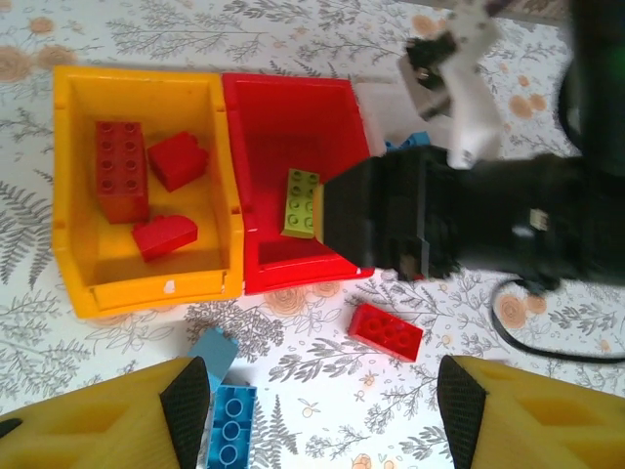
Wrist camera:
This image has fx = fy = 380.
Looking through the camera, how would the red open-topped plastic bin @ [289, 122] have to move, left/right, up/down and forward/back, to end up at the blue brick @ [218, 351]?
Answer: Left 48 millimetres, down 203 millimetres, back 93 millimetres.
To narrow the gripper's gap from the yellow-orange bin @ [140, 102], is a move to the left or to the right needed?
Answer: Left.
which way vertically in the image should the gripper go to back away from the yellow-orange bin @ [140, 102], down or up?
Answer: Down.
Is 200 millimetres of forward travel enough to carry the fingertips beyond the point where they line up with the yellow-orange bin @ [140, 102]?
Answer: No.
